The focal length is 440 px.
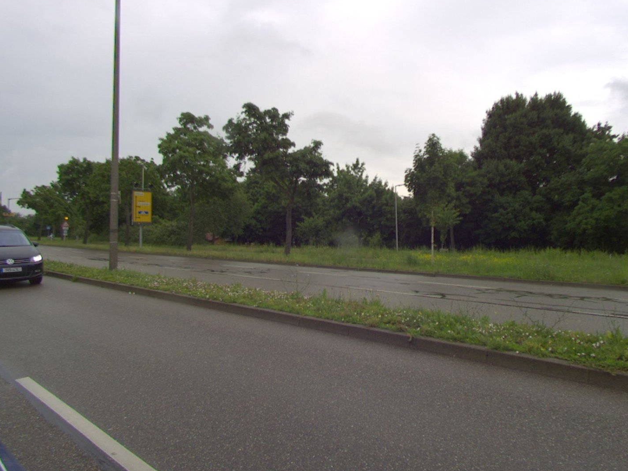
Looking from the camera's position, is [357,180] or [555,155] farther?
[357,180]

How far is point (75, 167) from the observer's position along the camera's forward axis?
170 ft

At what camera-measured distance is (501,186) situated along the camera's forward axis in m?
37.4

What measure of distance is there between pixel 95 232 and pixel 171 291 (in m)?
67.2

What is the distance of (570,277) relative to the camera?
50.2ft

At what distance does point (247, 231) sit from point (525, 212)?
41.5m

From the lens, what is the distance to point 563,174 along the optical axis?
120ft

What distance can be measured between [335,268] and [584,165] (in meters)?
22.6

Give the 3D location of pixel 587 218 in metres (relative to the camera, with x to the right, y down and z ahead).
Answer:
(19.77, -1.14, 30.70)

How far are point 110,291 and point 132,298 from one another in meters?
1.50

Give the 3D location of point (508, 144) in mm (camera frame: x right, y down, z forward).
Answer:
(17551, -7911, 38686)

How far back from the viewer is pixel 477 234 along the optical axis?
39461 millimetres

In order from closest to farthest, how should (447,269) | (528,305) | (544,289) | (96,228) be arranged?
(528,305) → (544,289) → (447,269) → (96,228)

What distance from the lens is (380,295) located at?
36.4ft

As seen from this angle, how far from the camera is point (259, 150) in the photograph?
25.3m

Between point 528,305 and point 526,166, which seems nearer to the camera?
point 528,305

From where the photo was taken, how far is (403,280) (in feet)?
52.3

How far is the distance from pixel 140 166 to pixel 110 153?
32685 mm

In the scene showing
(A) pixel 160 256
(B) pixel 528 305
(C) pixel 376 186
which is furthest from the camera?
(C) pixel 376 186

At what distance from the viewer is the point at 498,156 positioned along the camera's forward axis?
39.1 meters

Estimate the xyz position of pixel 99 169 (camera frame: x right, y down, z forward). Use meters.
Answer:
(-20.96, -6.32, 44.59)

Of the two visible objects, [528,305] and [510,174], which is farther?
[510,174]

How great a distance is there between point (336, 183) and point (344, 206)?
3.50 m
